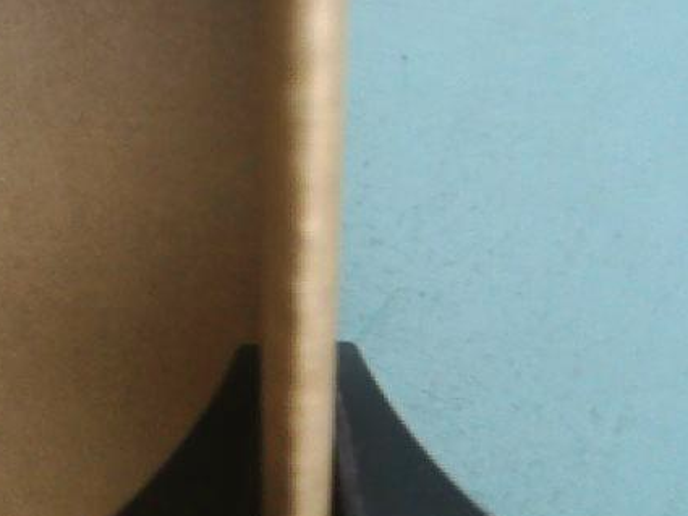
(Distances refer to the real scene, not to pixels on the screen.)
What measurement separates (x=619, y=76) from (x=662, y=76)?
0.68 inches

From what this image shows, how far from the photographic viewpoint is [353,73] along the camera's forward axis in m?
0.292

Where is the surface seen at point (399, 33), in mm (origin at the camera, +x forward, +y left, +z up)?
(294, -21, 84)

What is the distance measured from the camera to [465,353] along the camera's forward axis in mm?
304

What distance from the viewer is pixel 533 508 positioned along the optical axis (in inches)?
12.22

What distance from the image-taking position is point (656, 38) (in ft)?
1.022

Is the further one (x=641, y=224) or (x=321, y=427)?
(x=641, y=224)

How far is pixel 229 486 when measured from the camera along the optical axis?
0.270 ft

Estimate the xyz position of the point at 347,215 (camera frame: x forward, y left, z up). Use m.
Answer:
(0.294, -0.001, 0.015)

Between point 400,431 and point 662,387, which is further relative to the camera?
point 662,387

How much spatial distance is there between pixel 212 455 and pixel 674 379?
270 mm

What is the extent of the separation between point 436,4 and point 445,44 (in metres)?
0.016

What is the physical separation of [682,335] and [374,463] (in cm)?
26.2

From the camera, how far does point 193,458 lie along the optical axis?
0.287ft

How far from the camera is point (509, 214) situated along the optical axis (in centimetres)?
30.5

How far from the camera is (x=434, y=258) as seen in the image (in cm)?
30.1

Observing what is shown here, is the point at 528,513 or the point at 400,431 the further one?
the point at 528,513

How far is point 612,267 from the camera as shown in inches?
12.31

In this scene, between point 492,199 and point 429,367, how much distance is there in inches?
2.63

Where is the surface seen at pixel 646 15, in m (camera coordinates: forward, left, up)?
(0.310, -0.115, 0.093)

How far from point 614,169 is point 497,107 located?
0.166 ft
